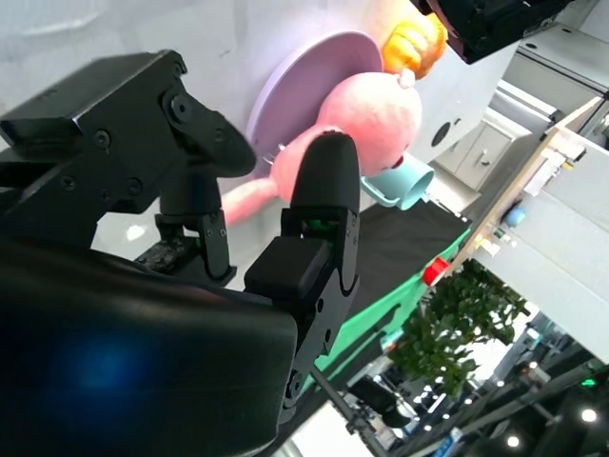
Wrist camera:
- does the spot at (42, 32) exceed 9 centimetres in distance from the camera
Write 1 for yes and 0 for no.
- 1
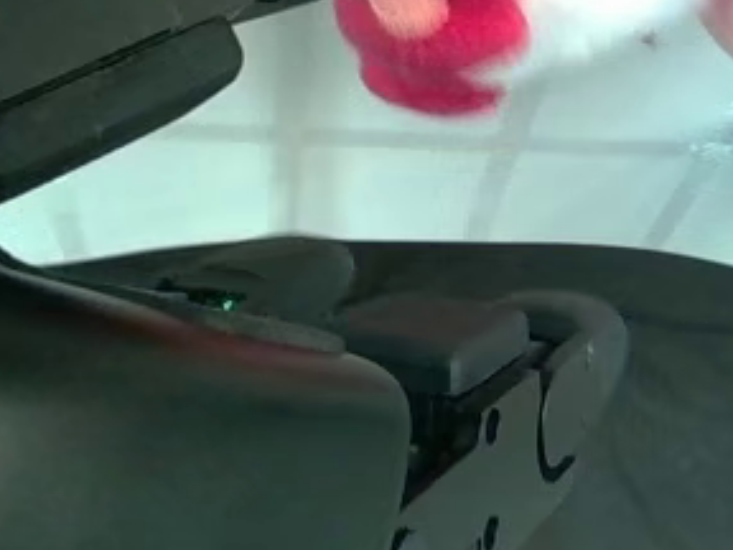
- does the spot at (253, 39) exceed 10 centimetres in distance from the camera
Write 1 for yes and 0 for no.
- 1
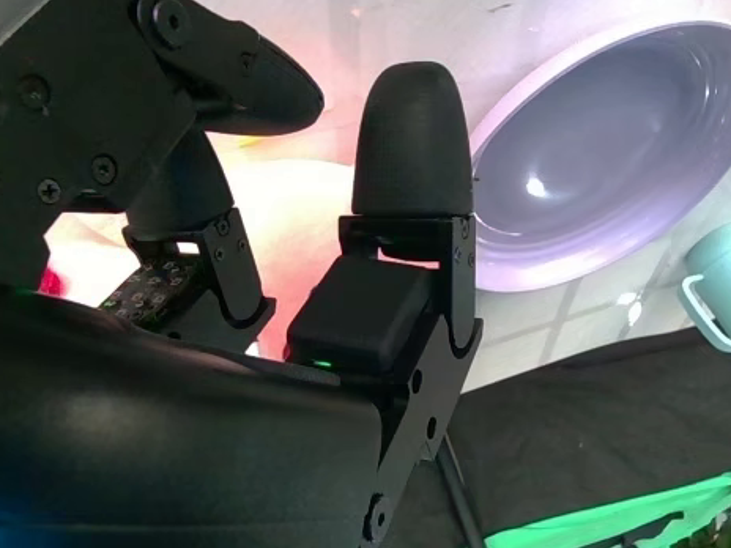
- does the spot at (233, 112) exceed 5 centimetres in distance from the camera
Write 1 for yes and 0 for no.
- 1
